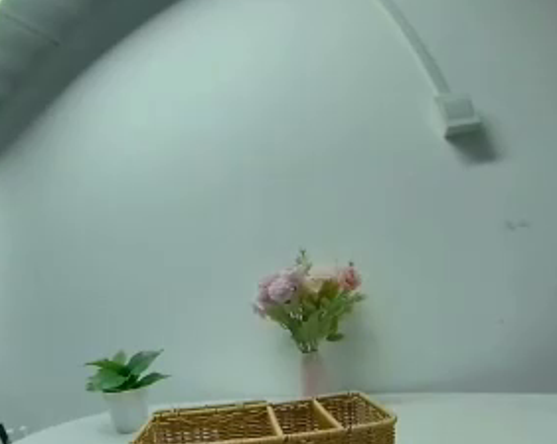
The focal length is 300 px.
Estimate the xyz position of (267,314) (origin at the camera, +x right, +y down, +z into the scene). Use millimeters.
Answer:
(-16, 189, 617)

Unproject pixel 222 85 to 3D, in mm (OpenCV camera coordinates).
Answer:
(-152, -439, 974)

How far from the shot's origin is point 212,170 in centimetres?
91.5

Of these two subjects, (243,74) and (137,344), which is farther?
(243,74)

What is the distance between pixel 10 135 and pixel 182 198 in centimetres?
141.3

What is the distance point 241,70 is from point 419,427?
1013mm

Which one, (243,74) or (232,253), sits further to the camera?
(243,74)

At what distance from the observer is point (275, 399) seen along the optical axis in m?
0.687

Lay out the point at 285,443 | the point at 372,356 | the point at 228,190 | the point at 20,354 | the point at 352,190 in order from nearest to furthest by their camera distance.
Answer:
1. the point at 285,443
2. the point at 372,356
3. the point at 352,190
4. the point at 228,190
5. the point at 20,354

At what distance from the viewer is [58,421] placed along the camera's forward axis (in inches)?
33.47

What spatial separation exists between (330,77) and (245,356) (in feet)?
2.612

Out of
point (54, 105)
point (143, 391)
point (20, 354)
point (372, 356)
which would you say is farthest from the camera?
point (54, 105)

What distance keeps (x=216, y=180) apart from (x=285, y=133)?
0.233 m

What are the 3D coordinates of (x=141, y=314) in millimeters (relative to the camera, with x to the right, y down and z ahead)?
(-435, 292, 868)

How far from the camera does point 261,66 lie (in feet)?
3.126

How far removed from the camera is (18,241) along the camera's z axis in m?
1.155

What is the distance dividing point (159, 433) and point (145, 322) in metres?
0.586

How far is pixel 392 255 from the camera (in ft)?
2.452

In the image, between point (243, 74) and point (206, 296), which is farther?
point (243, 74)

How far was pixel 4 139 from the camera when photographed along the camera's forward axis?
1.390 meters

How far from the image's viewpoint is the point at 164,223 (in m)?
0.920

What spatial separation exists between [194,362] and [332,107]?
80.7cm

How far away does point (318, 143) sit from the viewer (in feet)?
2.797
